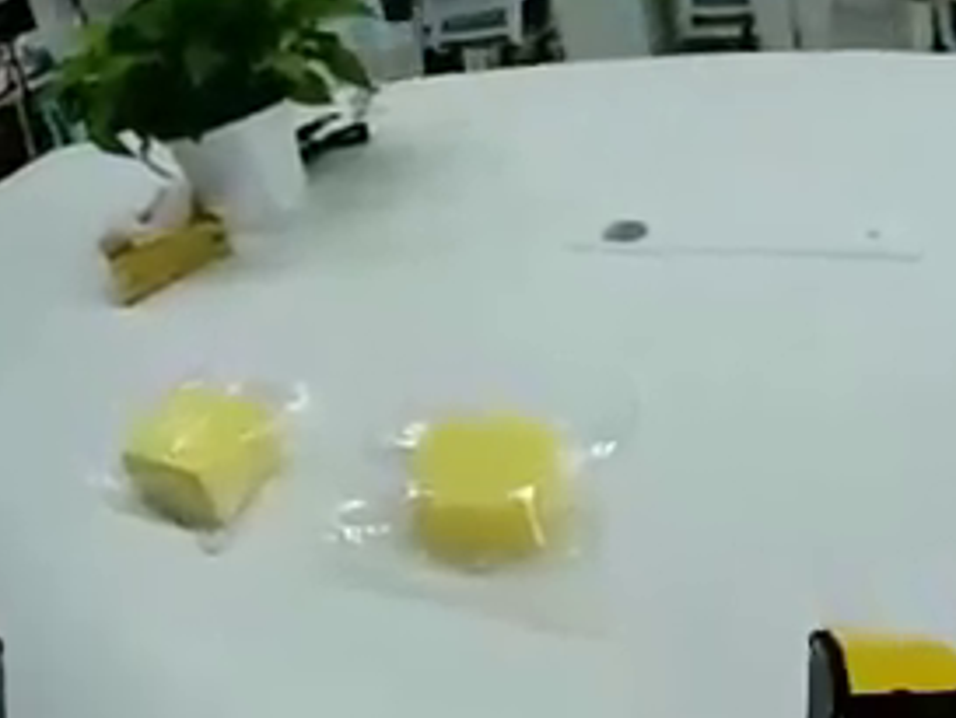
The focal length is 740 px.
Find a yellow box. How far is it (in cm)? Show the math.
Location: (488, 471)
Opposite edges: (414, 492), (569, 492)
Apparent span = 569 - 414 = 155 px
Physical span: about 7.8 cm
Distance from the camera = focal length * physical span / apparent span = 740 * 7.8 / 155 = 37.2 cm
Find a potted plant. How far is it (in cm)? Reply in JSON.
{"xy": [201, 68], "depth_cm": 69.0}
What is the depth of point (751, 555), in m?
0.31
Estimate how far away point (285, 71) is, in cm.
74.6
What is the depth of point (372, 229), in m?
0.76
